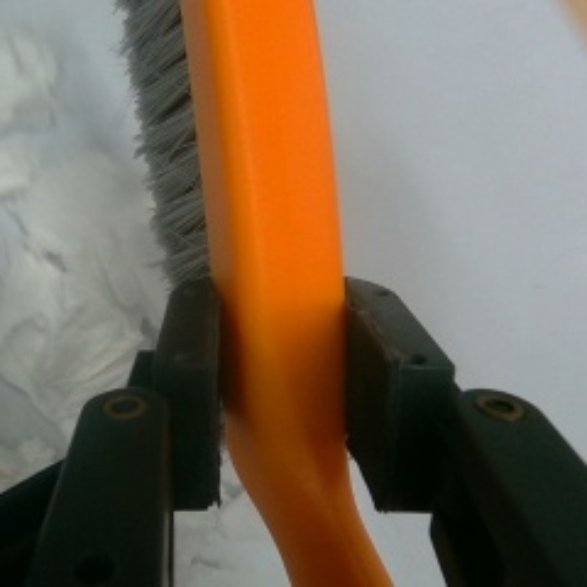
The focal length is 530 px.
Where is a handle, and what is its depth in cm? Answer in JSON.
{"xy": [270, 184], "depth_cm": 8.8}
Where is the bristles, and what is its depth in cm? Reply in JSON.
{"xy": [160, 135], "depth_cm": 12.9}
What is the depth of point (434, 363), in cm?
7.4
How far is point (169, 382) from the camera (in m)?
0.074
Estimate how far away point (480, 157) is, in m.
0.248
